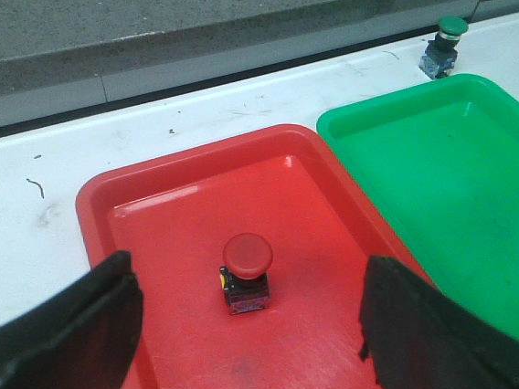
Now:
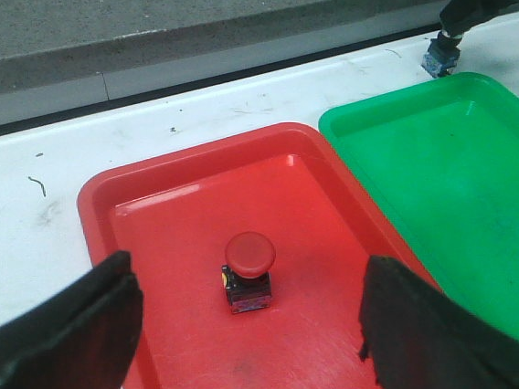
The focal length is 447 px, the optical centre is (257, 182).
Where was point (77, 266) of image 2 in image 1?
[75, 267]
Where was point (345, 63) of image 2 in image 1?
[343, 65]
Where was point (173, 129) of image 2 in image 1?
[171, 130]
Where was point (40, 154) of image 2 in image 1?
[39, 156]
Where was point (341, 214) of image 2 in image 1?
[339, 215]
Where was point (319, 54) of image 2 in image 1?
[317, 55]
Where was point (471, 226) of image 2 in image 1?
[469, 226]
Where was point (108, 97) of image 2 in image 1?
[107, 99]
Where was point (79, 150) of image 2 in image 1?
[78, 151]
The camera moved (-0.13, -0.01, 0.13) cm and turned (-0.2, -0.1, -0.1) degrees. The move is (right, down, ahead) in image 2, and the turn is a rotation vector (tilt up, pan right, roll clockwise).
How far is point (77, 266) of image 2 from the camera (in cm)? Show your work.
Same point in image 1: (75, 267)
Lens distortion: small
Without the rotation = (75, 267) rotated by (0.2, 0.1, 0.1) degrees = (76, 265)
Parallax in x = 76 - 77 = -1 px, too small to triangulate
Depth: about 40.8 cm
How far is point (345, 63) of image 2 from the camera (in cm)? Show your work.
Same point in image 1: (343, 65)
Lens distortion: small
Without the rotation = (343, 65) rotated by (0.2, 0.1, 0.1) degrees = (344, 63)
Parallax in x = 344 - 345 = -1 px, too small to triangulate
Depth: about 64.0 cm
